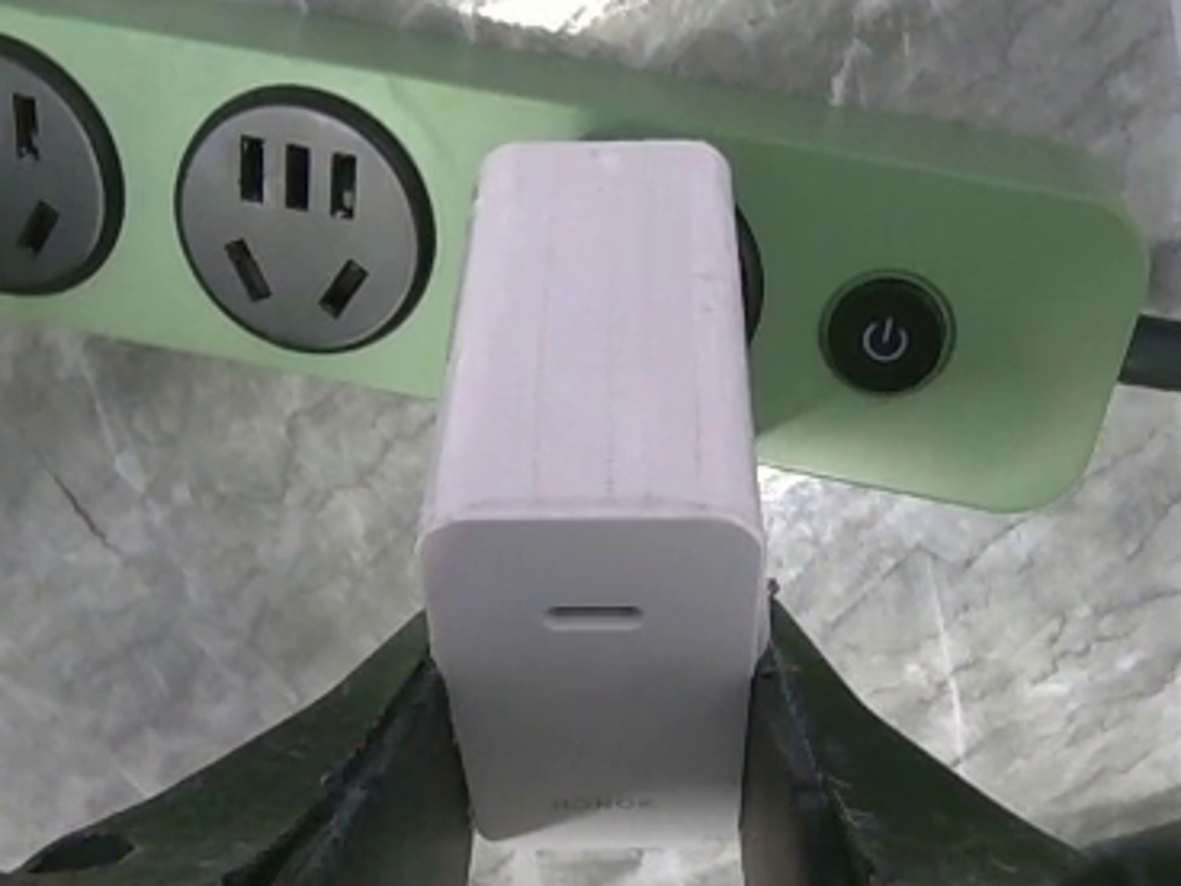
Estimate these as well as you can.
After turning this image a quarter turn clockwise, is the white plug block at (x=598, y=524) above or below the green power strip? above
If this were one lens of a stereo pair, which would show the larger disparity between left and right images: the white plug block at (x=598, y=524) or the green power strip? the white plug block
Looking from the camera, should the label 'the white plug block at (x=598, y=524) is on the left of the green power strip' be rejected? no
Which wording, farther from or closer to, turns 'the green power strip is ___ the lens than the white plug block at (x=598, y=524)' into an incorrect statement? closer to
